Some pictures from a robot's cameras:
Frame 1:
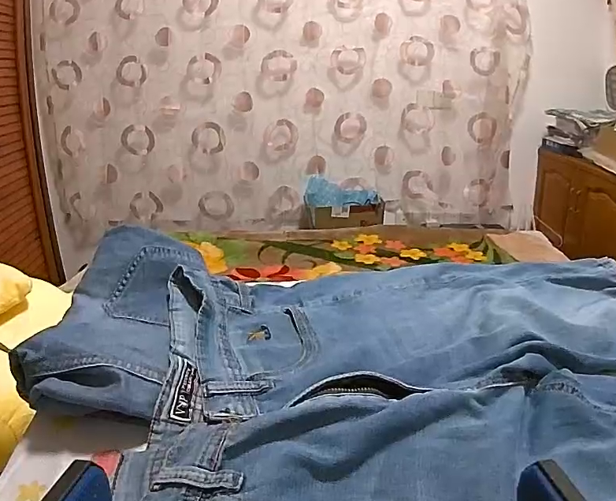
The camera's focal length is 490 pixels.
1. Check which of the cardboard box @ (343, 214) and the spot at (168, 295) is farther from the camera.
The cardboard box @ (343, 214)
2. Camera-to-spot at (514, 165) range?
Around 7.0 feet
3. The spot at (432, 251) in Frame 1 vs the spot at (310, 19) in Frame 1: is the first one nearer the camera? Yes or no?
Yes
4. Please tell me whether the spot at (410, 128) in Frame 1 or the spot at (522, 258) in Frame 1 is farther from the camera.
The spot at (410, 128) in Frame 1
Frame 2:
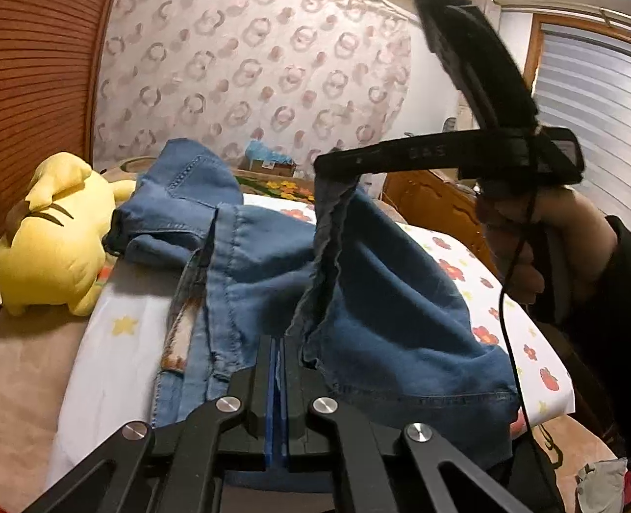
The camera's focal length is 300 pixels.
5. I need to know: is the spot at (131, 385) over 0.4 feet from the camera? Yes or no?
Yes
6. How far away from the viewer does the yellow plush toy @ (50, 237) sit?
Around 1.1 feet
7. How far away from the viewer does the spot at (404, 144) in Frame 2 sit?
Around 0.4 feet
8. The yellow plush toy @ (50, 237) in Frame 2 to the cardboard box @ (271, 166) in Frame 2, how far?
Around 5.3 feet
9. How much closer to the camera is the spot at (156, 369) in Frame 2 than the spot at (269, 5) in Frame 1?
5.5 feet
